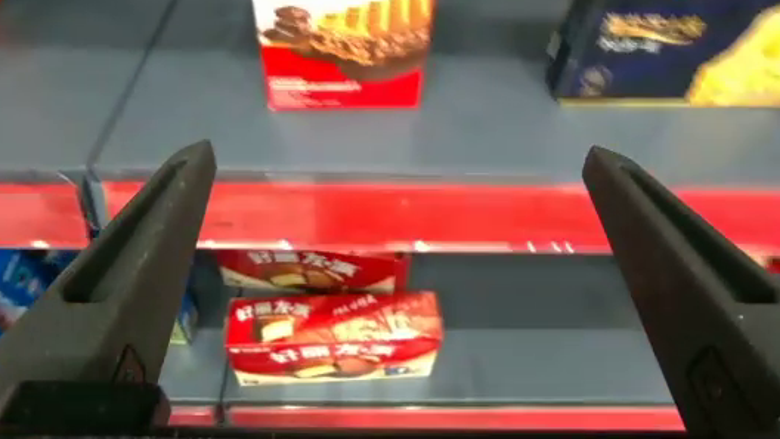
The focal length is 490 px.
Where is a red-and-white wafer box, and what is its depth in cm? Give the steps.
Pixel: (340, 3)
Edge pixels: (253, 8), (435, 8)
Size in the image = 435 - 253 = 182 px
True size: about 10.1 cm
Distance from the camera = focal length * true size / size in the image = 490 * 10.1 / 182 = 27.2 cm
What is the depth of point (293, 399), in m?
0.59
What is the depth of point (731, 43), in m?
0.30
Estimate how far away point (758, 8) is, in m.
0.29
